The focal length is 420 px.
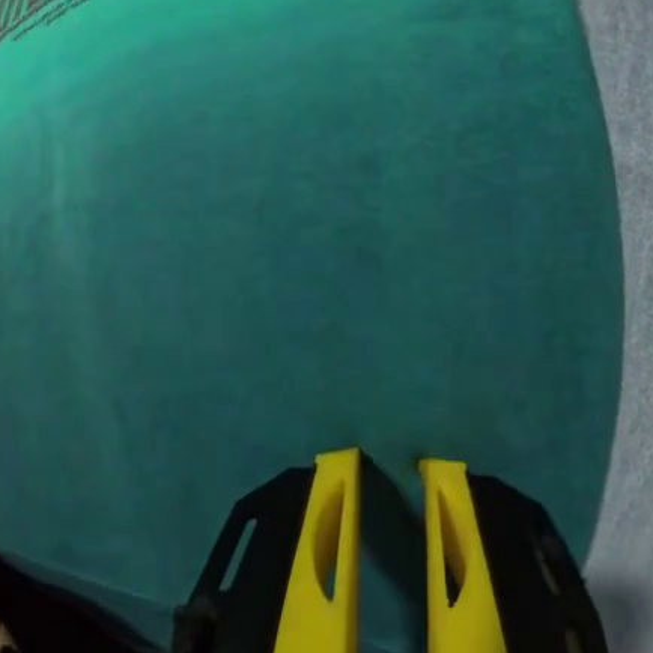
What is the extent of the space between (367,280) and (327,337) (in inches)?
1.15

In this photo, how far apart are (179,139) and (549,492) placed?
9.34 inches

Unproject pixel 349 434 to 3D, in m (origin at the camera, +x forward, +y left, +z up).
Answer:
(0.180, -0.010, -0.047)

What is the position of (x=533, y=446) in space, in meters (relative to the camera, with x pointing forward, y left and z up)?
(0.156, -0.087, -0.046)

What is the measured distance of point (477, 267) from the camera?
16.0cm

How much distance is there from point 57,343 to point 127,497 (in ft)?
0.328

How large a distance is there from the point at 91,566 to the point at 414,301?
0.279 metres

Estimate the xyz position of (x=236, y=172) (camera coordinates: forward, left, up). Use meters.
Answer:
(0.188, 0.040, 0.070)

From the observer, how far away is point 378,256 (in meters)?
0.172

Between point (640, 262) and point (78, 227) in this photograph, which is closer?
point (640, 262)

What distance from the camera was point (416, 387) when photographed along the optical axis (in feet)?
0.559

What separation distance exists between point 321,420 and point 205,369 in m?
0.062

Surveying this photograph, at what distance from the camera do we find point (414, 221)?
0.167 metres

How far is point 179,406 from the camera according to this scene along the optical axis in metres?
0.206

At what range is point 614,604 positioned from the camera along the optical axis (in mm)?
143

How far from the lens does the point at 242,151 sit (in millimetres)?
186

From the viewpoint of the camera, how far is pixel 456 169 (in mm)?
160

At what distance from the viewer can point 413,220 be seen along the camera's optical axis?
167 mm

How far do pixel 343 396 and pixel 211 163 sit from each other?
123mm

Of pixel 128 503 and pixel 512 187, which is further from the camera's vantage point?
pixel 128 503
